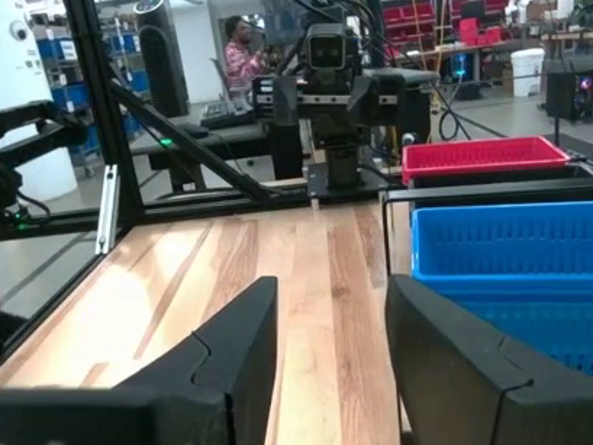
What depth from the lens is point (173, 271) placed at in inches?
23.32

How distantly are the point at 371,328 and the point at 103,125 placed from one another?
0.557 meters

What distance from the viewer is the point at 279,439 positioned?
1.028 feet

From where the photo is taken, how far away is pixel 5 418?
3.5 centimetres

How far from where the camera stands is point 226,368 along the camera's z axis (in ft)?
0.210

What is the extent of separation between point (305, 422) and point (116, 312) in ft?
0.908

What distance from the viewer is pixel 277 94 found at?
1.877 ft

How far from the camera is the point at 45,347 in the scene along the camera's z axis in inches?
18.18

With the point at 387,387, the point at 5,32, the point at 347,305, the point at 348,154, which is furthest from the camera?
the point at 5,32

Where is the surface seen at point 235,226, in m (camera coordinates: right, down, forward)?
(-0.093, 0.006, 0.715)

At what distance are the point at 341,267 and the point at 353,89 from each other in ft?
0.746

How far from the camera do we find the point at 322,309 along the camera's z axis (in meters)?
0.452

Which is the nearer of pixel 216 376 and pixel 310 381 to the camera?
pixel 216 376

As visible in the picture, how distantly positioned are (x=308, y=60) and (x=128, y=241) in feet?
1.288

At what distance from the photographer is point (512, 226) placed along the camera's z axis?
34.7 centimetres

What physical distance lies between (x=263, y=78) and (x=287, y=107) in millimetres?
55

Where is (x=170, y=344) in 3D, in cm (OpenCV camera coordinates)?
(-11.9, 11.4, 44.0)

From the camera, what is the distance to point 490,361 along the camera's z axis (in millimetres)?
66

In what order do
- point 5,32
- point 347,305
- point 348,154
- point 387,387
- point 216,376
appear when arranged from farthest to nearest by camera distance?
point 5,32 → point 348,154 → point 347,305 → point 387,387 → point 216,376

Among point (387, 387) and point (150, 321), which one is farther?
point (150, 321)

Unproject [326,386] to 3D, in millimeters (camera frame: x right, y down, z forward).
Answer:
(23, 123, 354)

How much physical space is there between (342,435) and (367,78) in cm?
41.1

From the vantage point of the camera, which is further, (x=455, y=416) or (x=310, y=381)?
(x=310, y=381)
